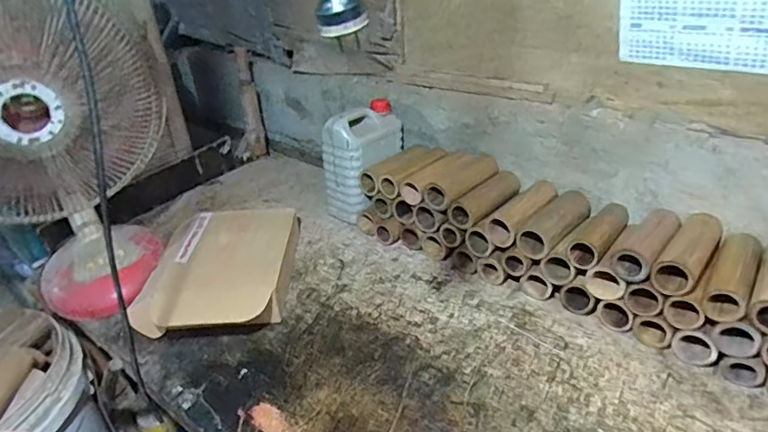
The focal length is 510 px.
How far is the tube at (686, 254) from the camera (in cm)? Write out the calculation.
Endpoints: (710, 214), (662, 294)
Actual size ~ 14.0 cm
Size in pixels = sqrt((710 - 662)**2 + (294 - 214)**2) = 93 px
Distance = focal length * actual size / size in pixels = 510 * 14.0 / 93 = 76.8 cm
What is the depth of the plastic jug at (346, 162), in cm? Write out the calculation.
Endpoints: (388, 102), (327, 205)
Actual size ~ 26.5 cm
Size in pixels = sqrt((388 - 327)**2 + (205 - 102)**2) = 120 px
Distance = focal length * actual size / size in pixels = 510 * 26.5 / 120 = 112.6 cm
